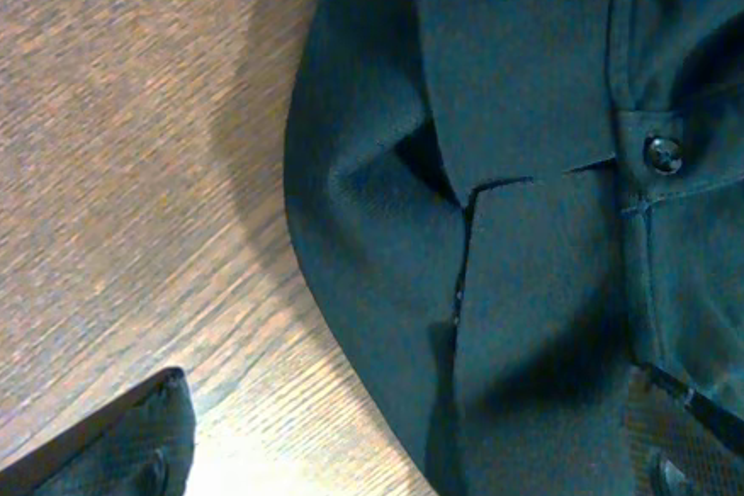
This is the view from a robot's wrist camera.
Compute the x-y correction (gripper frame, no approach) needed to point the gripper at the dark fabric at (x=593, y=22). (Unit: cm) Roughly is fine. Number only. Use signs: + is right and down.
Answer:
+5, -5
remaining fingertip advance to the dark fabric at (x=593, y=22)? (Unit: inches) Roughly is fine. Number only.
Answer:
4
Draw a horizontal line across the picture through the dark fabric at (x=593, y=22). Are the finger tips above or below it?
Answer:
below
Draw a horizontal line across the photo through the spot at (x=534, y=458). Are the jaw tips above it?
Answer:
yes
